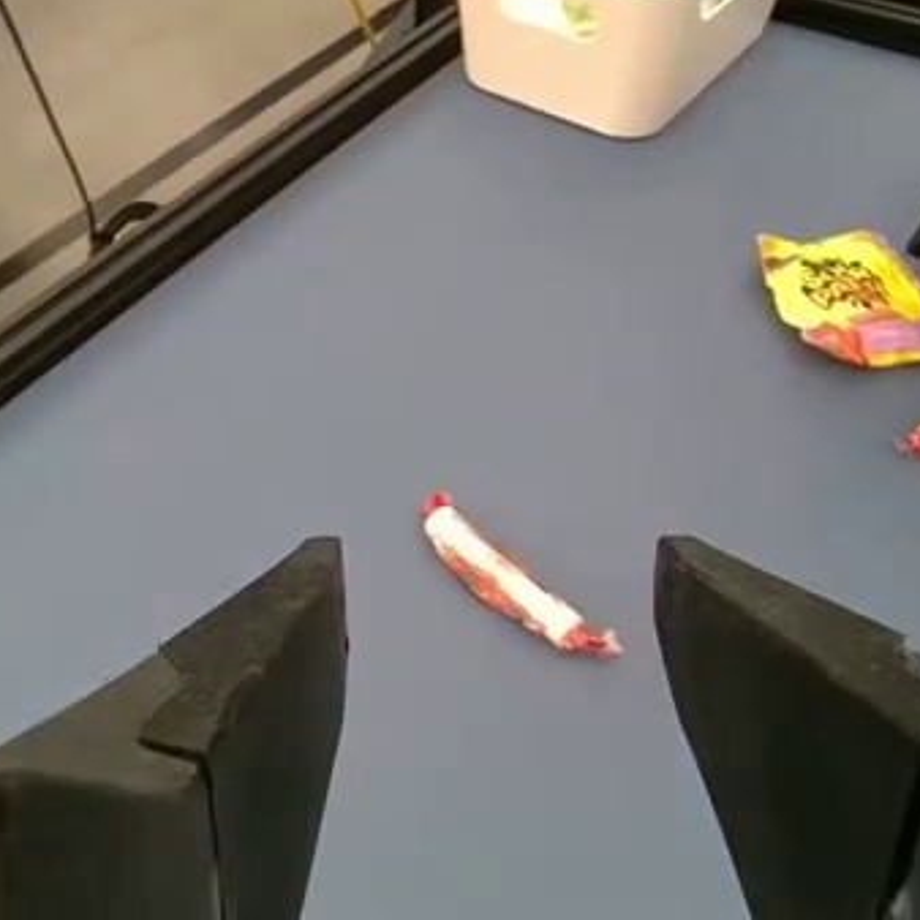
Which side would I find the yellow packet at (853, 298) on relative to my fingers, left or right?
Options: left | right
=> right
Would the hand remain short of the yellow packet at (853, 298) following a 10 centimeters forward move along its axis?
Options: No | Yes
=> Yes
